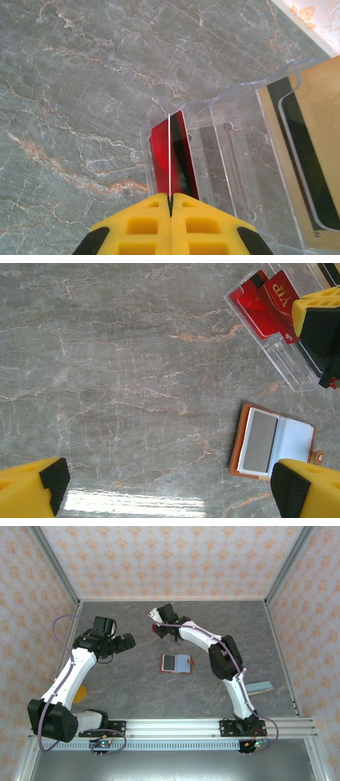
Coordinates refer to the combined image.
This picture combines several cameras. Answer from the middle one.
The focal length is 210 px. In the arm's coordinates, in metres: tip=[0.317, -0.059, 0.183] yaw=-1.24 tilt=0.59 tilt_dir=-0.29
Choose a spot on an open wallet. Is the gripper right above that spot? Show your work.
Open wallet: at (270, 444)
Going straight down, the gripper lands at: (120, 422)
Offset right in the image ≈ 0.223 m
Offset up in the image ≈ -0.044 m
Image right, in the arm's axes = (cos(yaw), sin(yaw)) = (cos(-1.24), sin(-1.24)) = (0.325, -0.946)
Image up, in the arm's axes = (-sin(yaw), cos(yaw)) = (0.946, 0.325)
Move = offset right × image right + offset up × image up = 0.223 × (0.325, -0.946) + (-0.044) × (0.946, 0.325) = (0.031, -0.225) m
Target = tip + move = (0.317, -0.059) + (0.031, -0.225) = (0.348, -0.284) m
Length of the move = √(0.031² + (-0.225)²) = 0.227 m
Lined up (within 0.02 m)? 0.227 ≥ 0.02, so no
